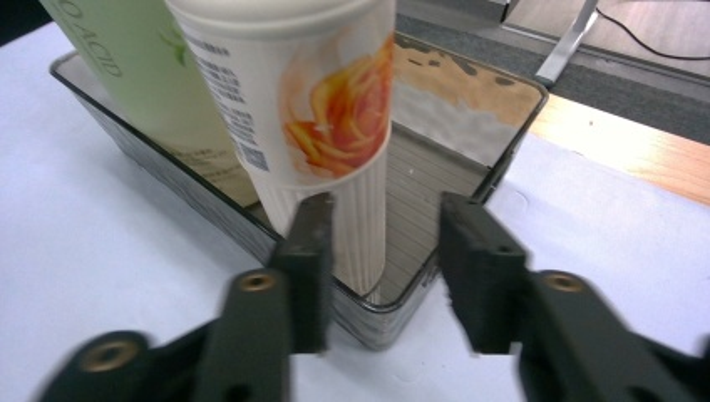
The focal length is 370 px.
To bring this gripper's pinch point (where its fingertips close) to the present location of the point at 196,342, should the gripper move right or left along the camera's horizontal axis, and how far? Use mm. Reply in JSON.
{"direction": "left", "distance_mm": 37}

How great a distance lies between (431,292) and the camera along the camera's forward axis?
0.21 metres

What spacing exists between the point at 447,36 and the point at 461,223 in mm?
1550

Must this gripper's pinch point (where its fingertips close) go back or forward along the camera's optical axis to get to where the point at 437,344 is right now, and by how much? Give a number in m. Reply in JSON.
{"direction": "forward", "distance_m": 0.082}

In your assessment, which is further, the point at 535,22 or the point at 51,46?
the point at 535,22

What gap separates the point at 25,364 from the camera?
200 millimetres

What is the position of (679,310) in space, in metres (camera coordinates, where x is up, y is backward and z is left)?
(-0.060, -0.198, -0.178)

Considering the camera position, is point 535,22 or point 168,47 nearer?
point 168,47

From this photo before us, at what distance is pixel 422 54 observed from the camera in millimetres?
228

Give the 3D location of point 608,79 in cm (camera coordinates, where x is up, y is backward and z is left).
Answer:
(41.6, -124.2, -87.4)

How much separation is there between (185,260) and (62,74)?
0.468ft

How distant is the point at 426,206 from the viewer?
243mm

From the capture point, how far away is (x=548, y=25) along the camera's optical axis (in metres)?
1.44

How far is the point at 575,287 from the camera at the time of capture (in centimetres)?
6.8

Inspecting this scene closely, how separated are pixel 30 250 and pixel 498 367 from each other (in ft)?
0.98

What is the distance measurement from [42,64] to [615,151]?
532 millimetres

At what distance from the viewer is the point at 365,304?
0.13 m

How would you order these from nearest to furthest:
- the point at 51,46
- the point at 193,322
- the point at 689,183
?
the point at 193,322
the point at 689,183
the point at 51,46

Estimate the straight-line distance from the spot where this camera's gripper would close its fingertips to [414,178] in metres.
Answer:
0.15

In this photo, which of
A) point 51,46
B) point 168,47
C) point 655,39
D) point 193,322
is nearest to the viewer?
point 168,47

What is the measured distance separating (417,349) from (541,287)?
14.1 cm

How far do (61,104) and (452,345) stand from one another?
14.88 inches

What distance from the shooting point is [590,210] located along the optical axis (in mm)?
236

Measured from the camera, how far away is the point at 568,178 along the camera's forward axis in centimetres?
25.1

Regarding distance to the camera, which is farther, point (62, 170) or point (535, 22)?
point (535, 22)

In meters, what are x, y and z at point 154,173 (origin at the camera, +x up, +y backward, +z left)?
(0.019, -0.254, 0.140)

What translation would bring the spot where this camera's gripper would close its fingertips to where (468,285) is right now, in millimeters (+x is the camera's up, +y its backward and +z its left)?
(-13, 31, -17)
